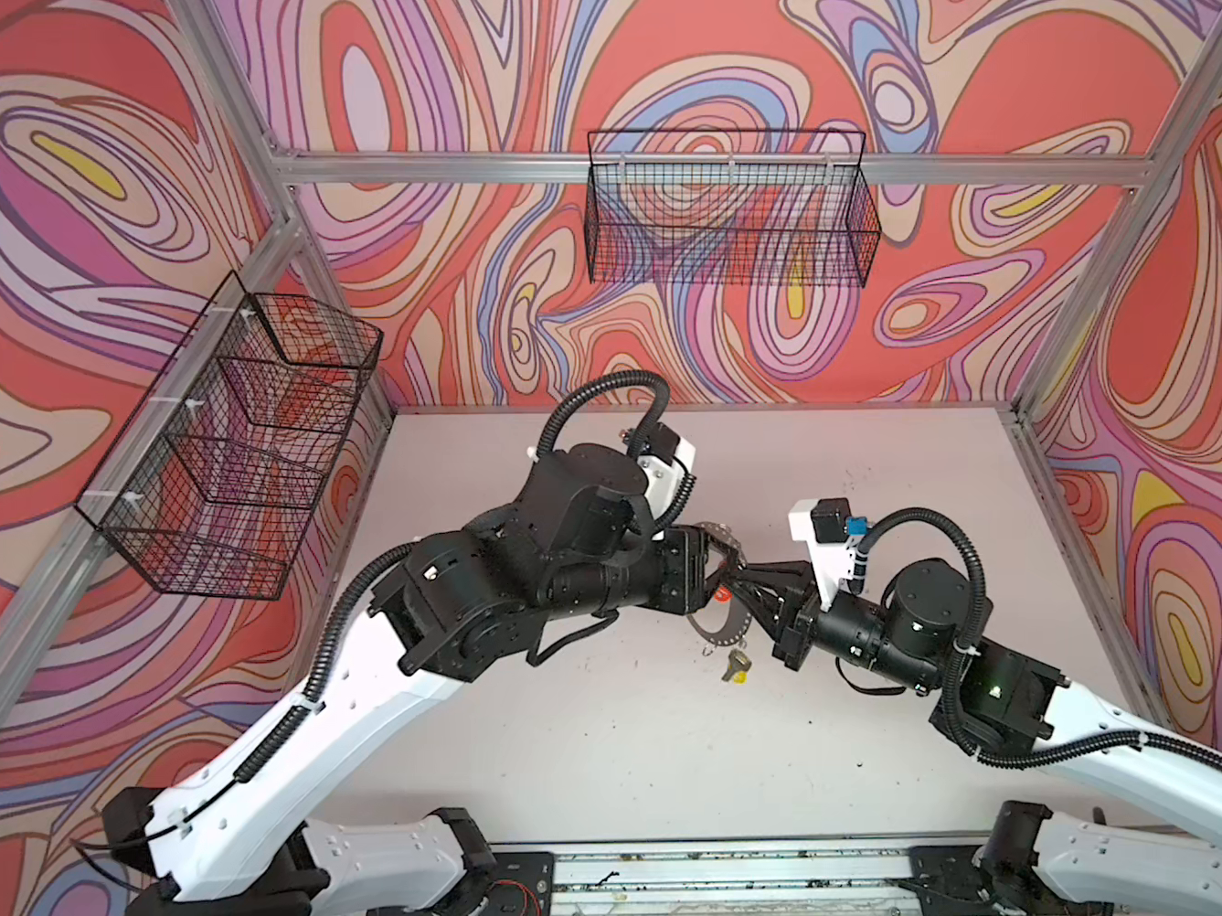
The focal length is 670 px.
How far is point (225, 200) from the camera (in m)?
0.85
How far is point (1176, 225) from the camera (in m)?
0.93
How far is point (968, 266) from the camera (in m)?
1.06
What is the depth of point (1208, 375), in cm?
84.9
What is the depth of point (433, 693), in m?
0.40
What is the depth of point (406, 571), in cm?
40.9
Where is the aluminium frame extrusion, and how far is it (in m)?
(292, 155), 0.894 m
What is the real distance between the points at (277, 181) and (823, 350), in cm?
87.1
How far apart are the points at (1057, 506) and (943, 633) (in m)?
0.80
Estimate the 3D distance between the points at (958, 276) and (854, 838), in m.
0.84
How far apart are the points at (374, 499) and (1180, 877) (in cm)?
111.3
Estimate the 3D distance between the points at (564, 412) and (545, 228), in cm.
70.9
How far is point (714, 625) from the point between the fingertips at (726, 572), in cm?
6.3
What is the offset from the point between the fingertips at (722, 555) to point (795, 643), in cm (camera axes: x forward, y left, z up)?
-3.6, -6.0, -7.0
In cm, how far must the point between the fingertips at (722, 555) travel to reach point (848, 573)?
11.1
